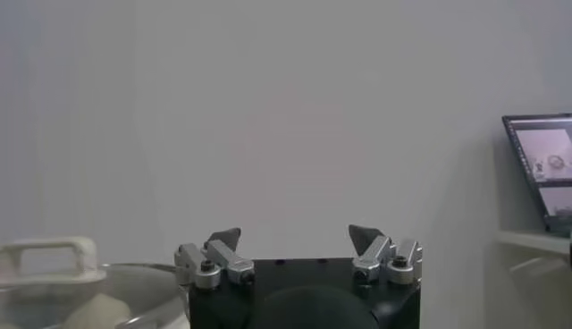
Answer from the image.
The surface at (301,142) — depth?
approximately 24.8 inches
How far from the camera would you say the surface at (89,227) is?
approximately 24.8 inches
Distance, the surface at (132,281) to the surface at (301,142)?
approximately 15.5 inches
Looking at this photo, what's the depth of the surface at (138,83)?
approximately 25.4 inches
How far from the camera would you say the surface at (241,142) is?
approximately 25.3 inches
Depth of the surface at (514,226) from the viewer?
approximately 24.4 inches
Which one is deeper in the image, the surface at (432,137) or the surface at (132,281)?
the surface at (432,137)
